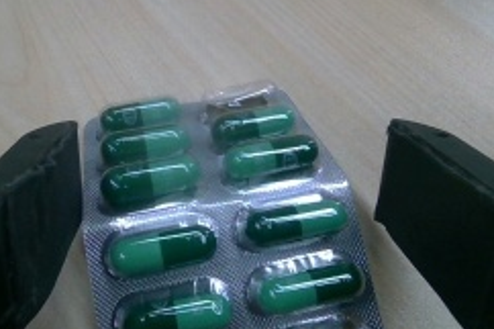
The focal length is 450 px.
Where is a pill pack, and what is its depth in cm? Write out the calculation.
Location: (225, 254)
Edges: (86, 254), (357, 214)
Apparent size = √((357 - 86)² + (254 - 214)²) = 274 px
Real size ≈ 5.7 cm
Distance = focal length · real size / apparent size = 450 · 5.7 / 274 = 9.4 cm
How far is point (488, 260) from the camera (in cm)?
6.4
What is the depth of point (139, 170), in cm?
9.8
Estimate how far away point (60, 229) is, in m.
0.08
